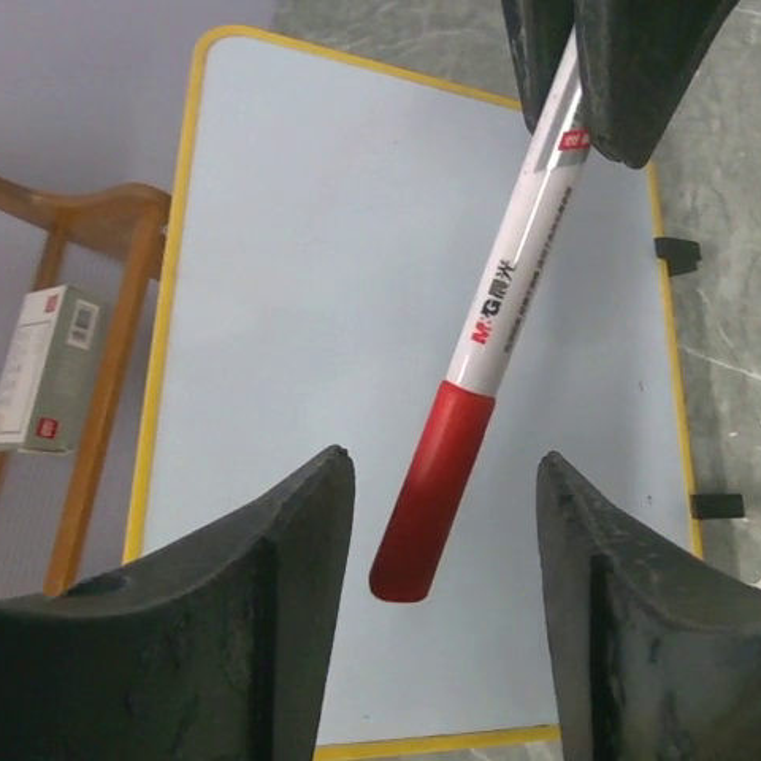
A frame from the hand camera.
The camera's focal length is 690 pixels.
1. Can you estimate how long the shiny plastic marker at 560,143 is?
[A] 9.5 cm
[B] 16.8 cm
[A] 9.5 cm
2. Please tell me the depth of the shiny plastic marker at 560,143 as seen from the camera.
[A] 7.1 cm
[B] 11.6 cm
[B] 11.6 cm
